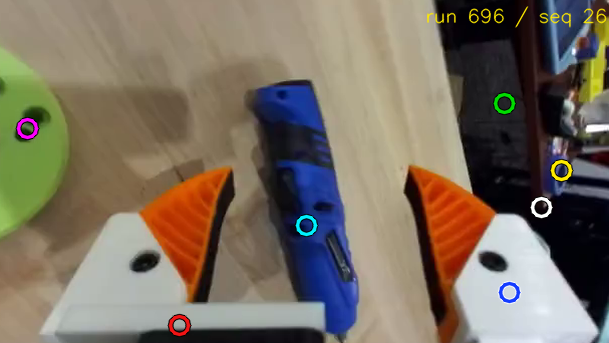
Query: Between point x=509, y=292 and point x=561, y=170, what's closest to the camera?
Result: That's point x=509, y=292.
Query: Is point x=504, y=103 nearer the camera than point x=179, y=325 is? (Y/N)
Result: N
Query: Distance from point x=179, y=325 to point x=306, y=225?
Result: My estimate is 16.4 centimeters.
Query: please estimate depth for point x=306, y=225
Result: I'd say 25.6 centimeters.
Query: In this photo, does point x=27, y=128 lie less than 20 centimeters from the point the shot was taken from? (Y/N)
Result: Y
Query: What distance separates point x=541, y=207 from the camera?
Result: It's about 104.2 centimeters away.
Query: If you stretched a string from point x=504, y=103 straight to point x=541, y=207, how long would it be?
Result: Just about 160.1 centimeters.
